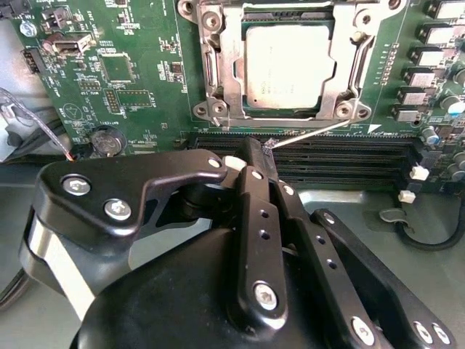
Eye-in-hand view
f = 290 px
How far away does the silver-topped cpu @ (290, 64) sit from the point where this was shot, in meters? Close to 0.142 meters.
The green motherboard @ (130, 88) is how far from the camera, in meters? Approximately 0.169 meters.
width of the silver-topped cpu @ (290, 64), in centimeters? About 4.3 centimeters.
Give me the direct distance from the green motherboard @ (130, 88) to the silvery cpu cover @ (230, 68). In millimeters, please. It's about 63 millimeters.
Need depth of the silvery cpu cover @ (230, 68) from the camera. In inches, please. Depth: 5.8 inches.
